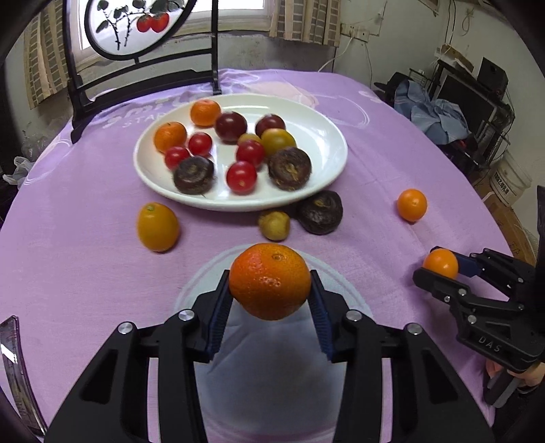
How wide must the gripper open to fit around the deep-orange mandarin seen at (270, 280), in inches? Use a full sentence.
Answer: For the deep-orange mandarin seen at (270, 280), the width is 1.5 inches.
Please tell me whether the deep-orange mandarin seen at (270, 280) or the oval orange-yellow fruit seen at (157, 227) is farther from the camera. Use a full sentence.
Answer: In this photo, of the deep-orange mandarin seen at (270, 280) and the oval orange-yellow fruit seen at (157, 227), the more distant one is the oval orange-yellow fruit.
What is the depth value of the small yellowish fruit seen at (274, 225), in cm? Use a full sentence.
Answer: The small yellowish fruit seen at (274, 225) is at a depth of 16.8 centimeters.
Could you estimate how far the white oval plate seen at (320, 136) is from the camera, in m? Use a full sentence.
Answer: The estimated depth of the white oval plate seen at (320, 136) from the camera is 0.267 meters.
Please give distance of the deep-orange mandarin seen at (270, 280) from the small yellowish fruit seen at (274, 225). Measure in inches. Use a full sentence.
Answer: Taking depth into account, the deep-orange mandarin seen at (270, 280) and the small yellowish fruit seen at (274, 225) are 3.1 inches apart.
